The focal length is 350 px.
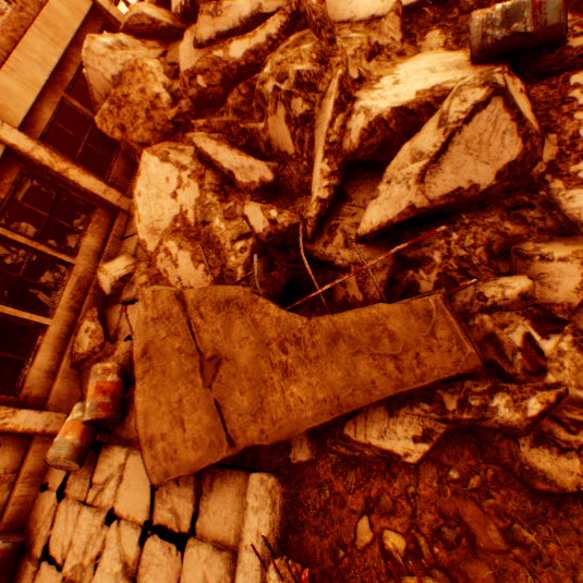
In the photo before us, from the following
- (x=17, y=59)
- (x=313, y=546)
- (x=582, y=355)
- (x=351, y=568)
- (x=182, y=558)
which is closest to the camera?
(x=582, y=355)

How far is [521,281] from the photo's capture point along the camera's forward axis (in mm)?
3125

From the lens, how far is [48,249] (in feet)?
23.7

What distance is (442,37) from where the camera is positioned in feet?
16.0

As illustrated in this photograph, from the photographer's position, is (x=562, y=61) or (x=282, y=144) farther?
(x=282, y=144)

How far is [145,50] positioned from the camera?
7.73 metres

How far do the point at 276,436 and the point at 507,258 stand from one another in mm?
2866

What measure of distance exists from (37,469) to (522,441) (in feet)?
25.3

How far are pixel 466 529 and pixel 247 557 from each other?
2069 mm

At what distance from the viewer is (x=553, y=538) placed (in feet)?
9.41

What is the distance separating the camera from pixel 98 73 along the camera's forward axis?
6.98m

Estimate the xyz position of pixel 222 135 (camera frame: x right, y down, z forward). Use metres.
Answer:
(-1.12, -2.57, 5.59)

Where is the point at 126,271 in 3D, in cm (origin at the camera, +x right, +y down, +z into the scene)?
(-343, -44, 729)

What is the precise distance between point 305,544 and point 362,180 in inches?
152

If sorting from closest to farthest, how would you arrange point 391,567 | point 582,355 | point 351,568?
point 391,567, point 582,355, point 351,568

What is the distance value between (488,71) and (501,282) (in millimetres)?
1899

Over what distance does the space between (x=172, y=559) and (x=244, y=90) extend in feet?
21.6

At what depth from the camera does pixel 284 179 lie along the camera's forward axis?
5.00 m

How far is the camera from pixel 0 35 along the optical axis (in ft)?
22.9

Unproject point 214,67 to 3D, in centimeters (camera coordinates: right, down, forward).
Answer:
(-132, -384, 574)

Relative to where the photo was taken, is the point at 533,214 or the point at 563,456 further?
the point at 533,214

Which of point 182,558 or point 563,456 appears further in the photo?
point 182,558

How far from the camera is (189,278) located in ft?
18.2
